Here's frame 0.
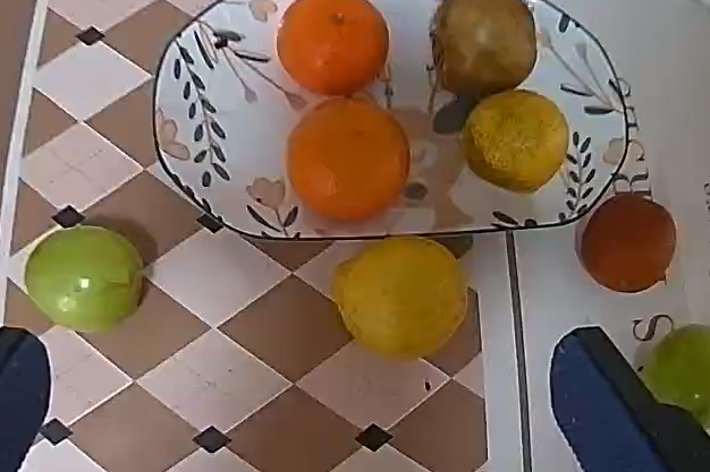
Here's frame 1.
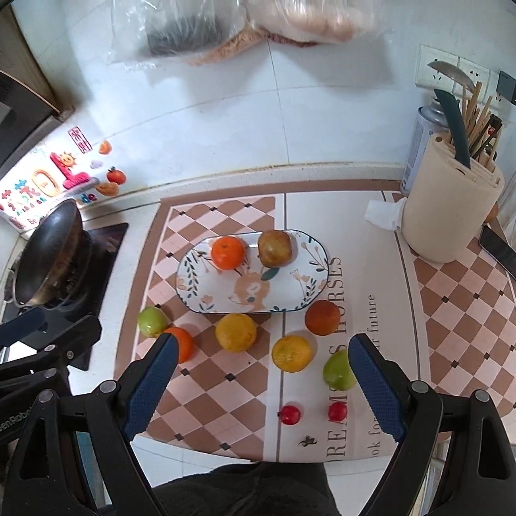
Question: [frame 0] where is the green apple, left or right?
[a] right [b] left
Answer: [b]

